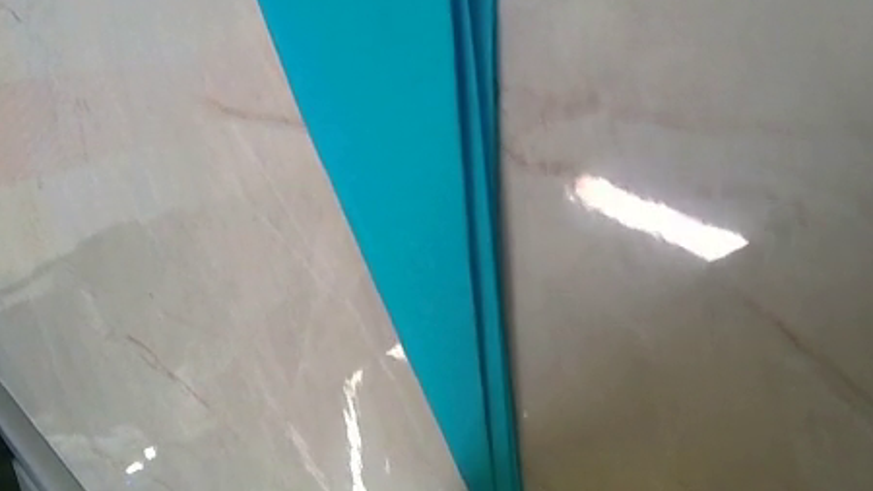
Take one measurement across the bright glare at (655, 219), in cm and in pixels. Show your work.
Actual size ≈ 1.5 cm
Opposite edges: (572, 185), (734, 252)
Apparent size = √((734 − 572)² + (252 − 185)²) = 175 px
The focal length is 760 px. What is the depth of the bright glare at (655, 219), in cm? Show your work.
Depth = focal length × actual size / apparent size = 760 × 1.5 / 175 = 6.5 cm
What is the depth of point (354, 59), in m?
0.079
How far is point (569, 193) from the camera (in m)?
0.066
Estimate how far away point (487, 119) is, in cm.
6.9
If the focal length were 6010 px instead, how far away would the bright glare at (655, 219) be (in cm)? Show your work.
Depth = focal length × actual size / apparent size = 6010 × 1.5 / 175 = 51.5 cm
